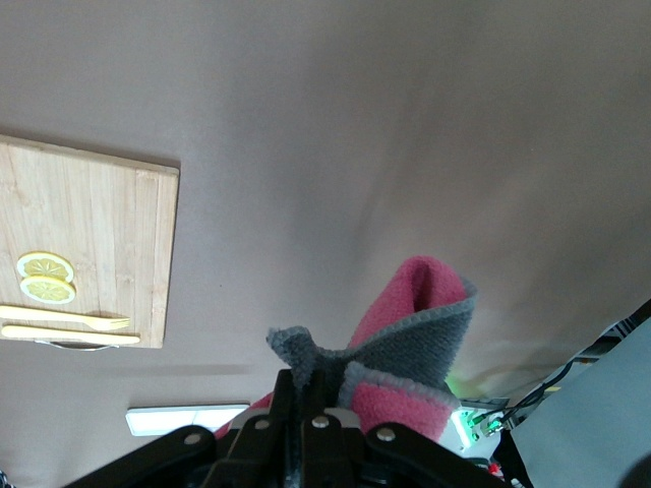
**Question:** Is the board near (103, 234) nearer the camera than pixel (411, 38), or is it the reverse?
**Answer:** Pixel (411, 38).

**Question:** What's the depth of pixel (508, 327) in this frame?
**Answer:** 75.2 cm.

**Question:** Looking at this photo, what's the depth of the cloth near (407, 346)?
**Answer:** 16.1 cm.

